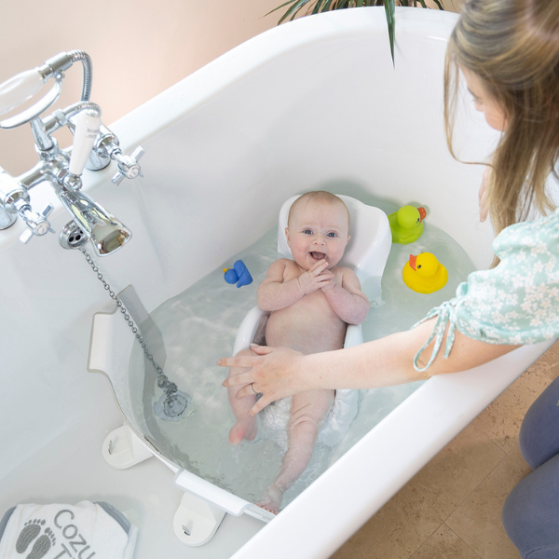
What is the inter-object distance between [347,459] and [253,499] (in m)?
0.49

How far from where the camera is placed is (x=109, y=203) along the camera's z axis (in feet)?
3.73

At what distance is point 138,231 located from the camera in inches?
49.3

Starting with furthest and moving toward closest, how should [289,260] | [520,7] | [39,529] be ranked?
[289,260] > [39,529] > [520,7]

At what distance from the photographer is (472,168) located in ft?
4.45

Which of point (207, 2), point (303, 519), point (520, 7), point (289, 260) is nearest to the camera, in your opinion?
point (520, 7)

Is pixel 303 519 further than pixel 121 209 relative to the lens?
No

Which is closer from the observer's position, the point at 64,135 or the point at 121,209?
the point at 121,209

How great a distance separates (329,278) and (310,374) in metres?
0.47

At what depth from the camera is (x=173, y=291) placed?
1.45 meters

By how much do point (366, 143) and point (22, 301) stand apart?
3.27 ft

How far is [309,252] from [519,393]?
0.73m

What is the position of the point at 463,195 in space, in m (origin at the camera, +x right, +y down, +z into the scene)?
(0.51, -0.23, 1.44)

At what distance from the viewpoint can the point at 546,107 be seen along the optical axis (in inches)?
22.4

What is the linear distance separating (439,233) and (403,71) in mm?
471

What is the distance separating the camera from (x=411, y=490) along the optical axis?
1330 mm

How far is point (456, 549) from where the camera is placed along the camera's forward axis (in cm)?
125

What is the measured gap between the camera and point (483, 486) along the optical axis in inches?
52.3

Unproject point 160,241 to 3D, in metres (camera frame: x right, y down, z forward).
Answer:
(-0.30, -0.10, 1.33)

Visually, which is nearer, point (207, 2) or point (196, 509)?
point (196, 509)

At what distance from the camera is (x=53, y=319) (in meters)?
1.17

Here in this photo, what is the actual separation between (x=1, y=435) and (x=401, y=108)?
1296mm

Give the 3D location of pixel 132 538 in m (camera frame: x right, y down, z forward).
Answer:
(-0.32, 0.57, 1.15)
